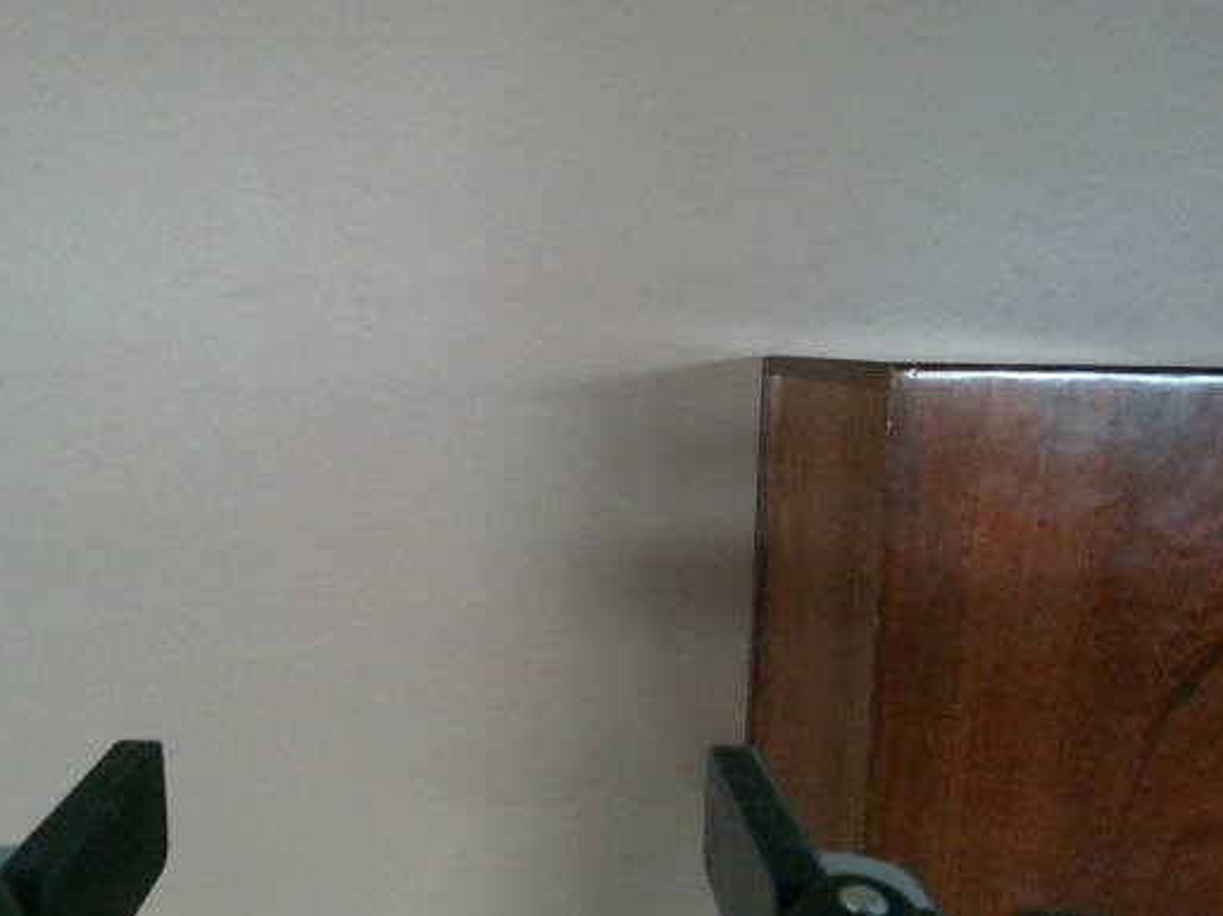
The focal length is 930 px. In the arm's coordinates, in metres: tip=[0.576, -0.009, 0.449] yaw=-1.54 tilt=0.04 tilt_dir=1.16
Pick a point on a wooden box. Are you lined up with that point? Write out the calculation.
Wooden box: at (1000, 667)
Going straight down, the gripper lands at: (502, 489)
Error right in the picture ≈ 0.225 m
Error up in the picture ≈ -0.057 m
Picture right, in the arm's axes = (cos(yaw), sin(yaw)) = (cos(-1.54), sin(-1.54)) = (0.031, -1.000)
Picture up, in the arm's axes = (-sin(yaw), cos(yaw)) = (1.000, 0.031)
Move = error right × picture right + error up × picture up = 0.225 × (0.031, -1.000) + (-0.057) × (1.000, 0.031) = (-0.050, -0.227) m
Target = tip + move = (0.576, -0.009) + (-0.050, -0.227) = (0.526, -0.236) m
Distance to move = √((-0.050)² + (-0.227)²) = 0.232 m
Lined up (within 0.02 m)? 0.232 ≥ 0.02, so no
